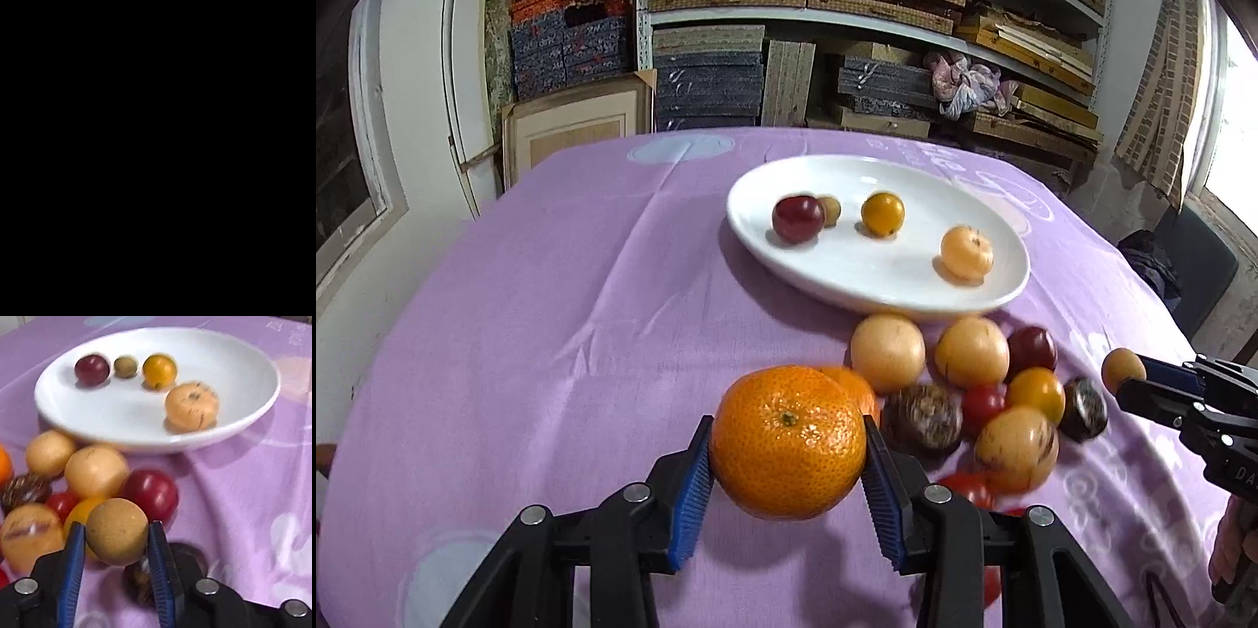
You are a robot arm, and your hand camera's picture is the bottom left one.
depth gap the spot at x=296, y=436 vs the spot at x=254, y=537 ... 7.2 cm.
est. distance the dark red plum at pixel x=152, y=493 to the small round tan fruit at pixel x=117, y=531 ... 6.7 cm.
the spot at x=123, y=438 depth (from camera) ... 21.0 cm.
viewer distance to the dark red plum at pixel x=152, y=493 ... 18.0 cm.
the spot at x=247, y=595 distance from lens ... 15.6 cm.
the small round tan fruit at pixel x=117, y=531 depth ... 11.6 cm.
